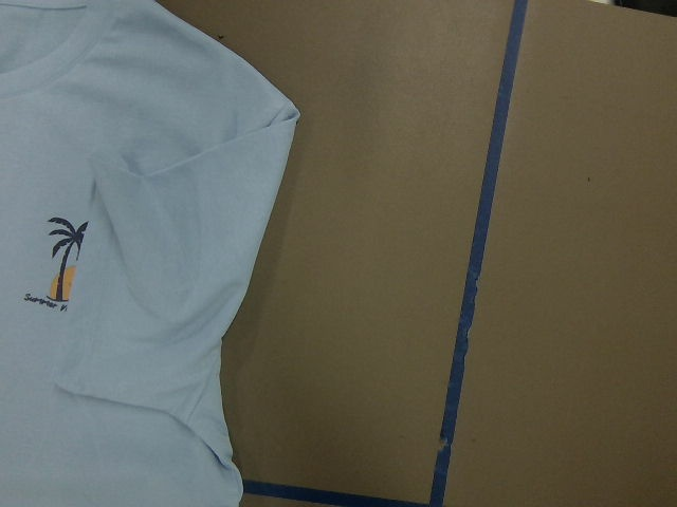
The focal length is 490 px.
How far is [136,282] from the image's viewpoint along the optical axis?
13.80 inches

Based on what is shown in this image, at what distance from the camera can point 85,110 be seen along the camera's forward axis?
0.35 m

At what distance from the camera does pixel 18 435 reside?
0.34 metres

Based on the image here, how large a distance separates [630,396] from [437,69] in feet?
0.95

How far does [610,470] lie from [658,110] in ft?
0.92

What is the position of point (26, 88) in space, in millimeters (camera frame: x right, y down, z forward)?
(-226, -118, 351)

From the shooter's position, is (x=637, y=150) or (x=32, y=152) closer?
(x=32, y=152)

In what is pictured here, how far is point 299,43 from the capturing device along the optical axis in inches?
14.33

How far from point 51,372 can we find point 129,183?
0.15 m

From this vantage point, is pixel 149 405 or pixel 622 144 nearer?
pixel 149 405

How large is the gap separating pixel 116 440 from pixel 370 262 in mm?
221

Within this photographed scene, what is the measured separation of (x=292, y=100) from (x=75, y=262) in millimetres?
196

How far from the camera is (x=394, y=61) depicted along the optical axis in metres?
0.37

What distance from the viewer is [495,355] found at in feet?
1.20

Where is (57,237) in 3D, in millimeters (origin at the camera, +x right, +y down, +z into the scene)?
(-203, -11, 351)

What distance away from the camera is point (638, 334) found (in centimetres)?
37.2

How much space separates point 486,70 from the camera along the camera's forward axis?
370 mm

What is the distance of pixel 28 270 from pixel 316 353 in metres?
0.21

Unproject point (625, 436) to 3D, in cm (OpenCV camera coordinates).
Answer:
(21.7, 14.1, 37.0)

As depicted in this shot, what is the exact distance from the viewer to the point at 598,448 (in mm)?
369
